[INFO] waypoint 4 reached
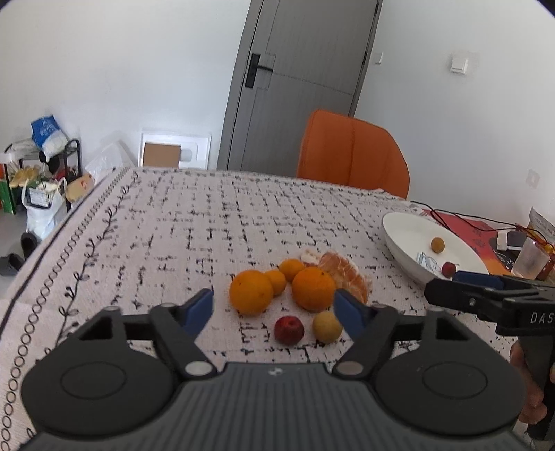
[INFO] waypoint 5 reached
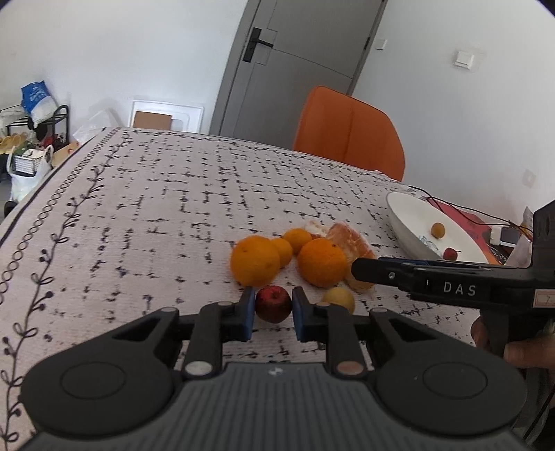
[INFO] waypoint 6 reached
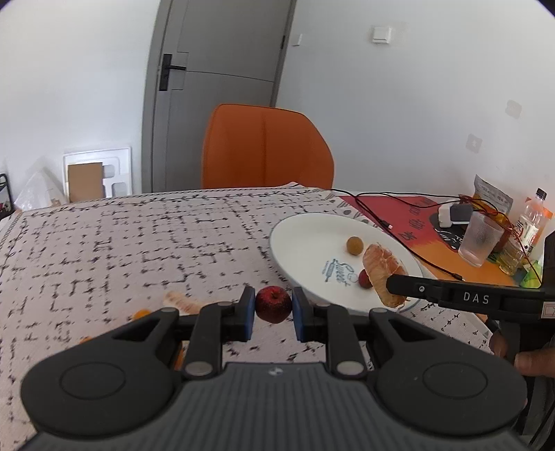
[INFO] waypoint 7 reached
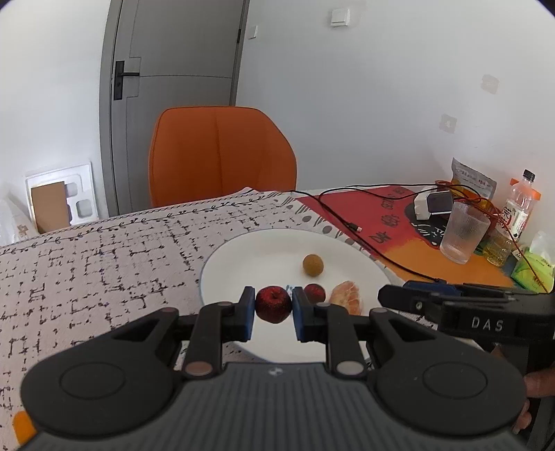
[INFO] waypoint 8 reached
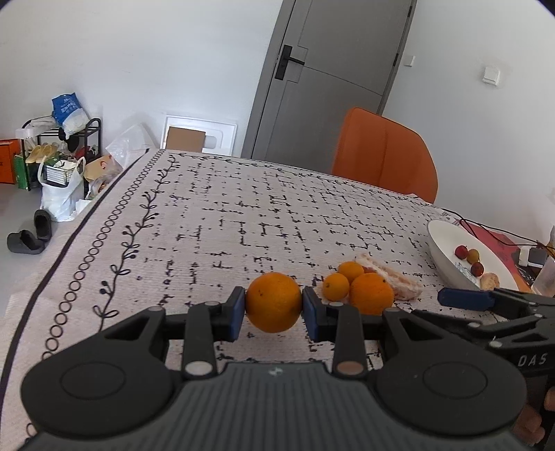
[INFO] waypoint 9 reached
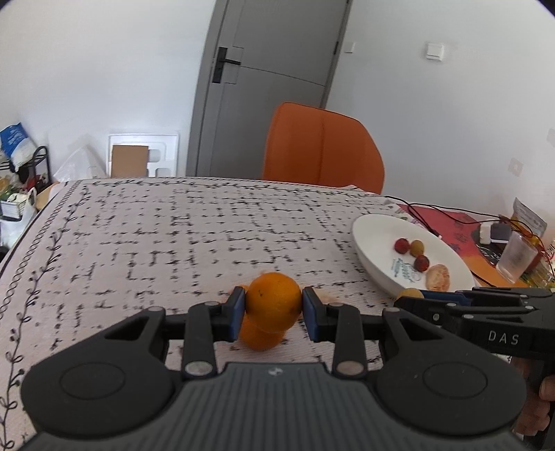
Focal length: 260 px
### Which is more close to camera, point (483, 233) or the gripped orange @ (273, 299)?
The closer one is the gripped orange @ (273, 299).

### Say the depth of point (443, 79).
80 cm or so.

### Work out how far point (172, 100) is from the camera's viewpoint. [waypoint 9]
Point (172, 100) sits about 134 cm away.

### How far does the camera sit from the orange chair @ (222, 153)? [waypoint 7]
75 cm from the camera.

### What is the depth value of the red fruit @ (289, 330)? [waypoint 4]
Looks like 19 cm.

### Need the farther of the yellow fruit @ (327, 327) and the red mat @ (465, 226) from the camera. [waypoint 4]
The red mat.

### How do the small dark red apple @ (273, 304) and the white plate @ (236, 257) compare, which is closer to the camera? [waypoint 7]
Looks like the small dark red apple.

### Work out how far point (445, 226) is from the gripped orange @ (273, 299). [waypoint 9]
approx 63 cm

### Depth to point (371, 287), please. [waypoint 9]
Approximately 29 cm.

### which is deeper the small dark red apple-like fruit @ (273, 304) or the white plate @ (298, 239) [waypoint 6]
Looks like the white plate.

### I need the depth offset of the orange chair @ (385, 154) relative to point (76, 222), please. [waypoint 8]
About 61 cm.

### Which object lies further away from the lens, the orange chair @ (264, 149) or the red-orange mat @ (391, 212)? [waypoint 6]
Probably the orange chair.

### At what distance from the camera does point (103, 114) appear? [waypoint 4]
Somewhere near 128 cm.

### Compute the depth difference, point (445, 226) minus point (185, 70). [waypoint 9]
I'd say -68 cm.

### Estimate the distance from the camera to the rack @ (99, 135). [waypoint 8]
It's roughly 136 cm from the lens.

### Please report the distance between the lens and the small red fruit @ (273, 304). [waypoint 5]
13 cm from the camera.

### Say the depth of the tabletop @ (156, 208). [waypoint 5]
It's about 23 cm away.

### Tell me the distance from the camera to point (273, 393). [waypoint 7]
It's 5 cm away.

